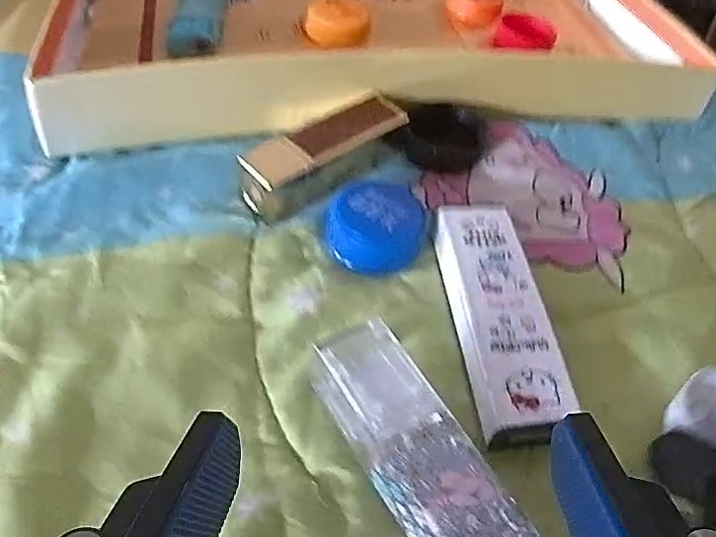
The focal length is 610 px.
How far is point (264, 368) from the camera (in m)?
0.15
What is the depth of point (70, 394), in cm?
13.8
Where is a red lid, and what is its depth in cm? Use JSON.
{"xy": [524, 33], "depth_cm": 28.7}
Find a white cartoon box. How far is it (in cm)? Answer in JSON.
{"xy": [504, 324], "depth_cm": 16.2}
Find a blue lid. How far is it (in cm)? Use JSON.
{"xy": [369, 224], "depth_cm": 17.7}
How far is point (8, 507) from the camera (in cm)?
11.4
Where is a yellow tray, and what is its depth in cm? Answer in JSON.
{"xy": [372, 95], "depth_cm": 21.1}
